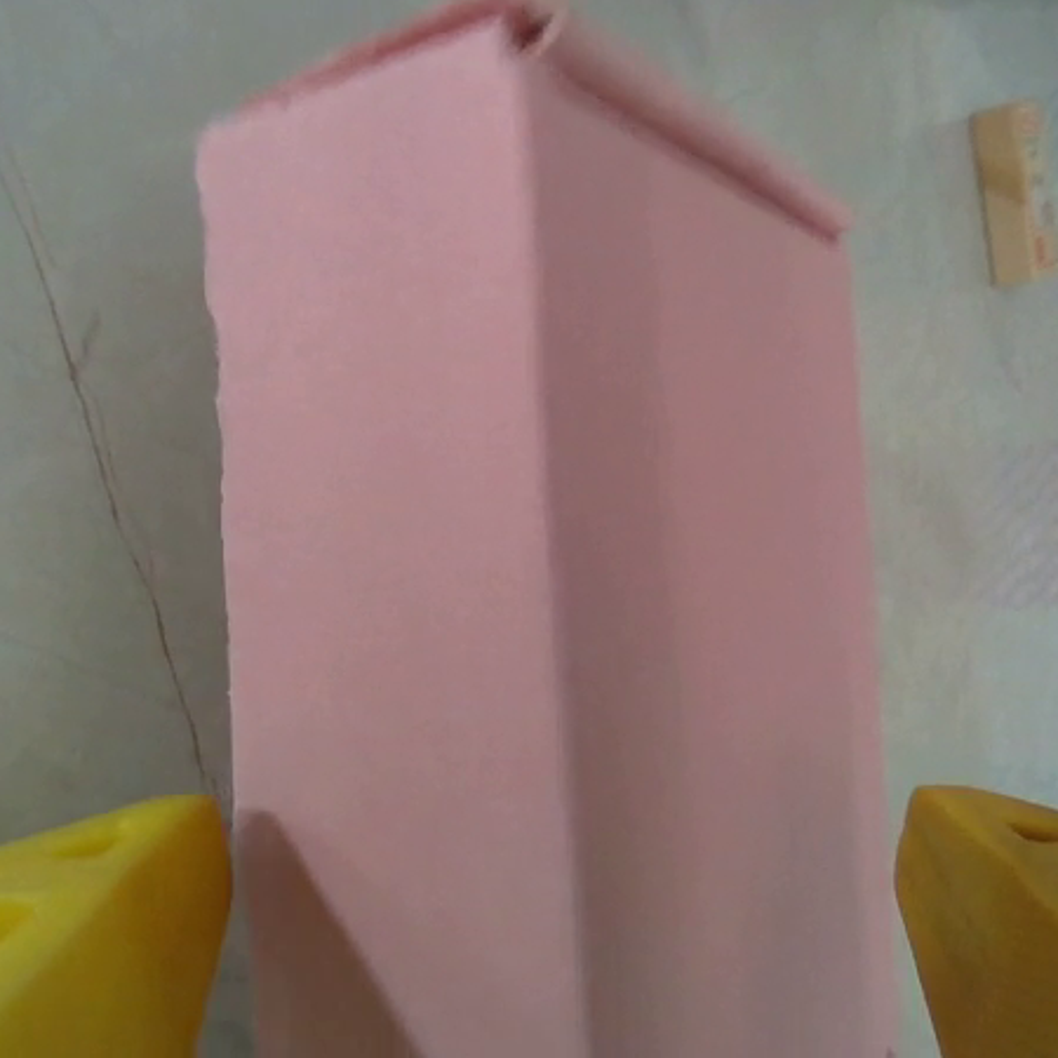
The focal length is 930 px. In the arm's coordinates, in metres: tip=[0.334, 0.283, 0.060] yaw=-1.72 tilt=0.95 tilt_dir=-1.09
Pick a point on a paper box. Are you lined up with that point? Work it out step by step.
Paper box: at (539, 518)
Where the gripper would land if it went straight down: (563, 845)
Offset right in the picture ≈ -0.014 m
Offset up in the picture ≈ 0.033 m
Picture right, in the arm's axes = (cos(yaw), sin(yaw)) = (cos(-1.72), sin(-1.72)) = (-0.149, -0.989)
Picture up, in the arm's axes = (-sin(yaw), cos(yaw)) = (0.989, -0.149)
Move = offset right * picture right + offset up * picture up = -0.014 * (-0.149, -0.989) + 0.033 * (0.989, -0.149) = (0.035, 0.009) m
Target = tip + move = (0.334, 0.283) + (0.035, 0.009) = (0.369, 0.292) m
Distance to move = sqrt(0.035^2 + 0.009^2) = 0.036 m
Lined up (within 0.02 m)? 0.036 >= 0.02, so no
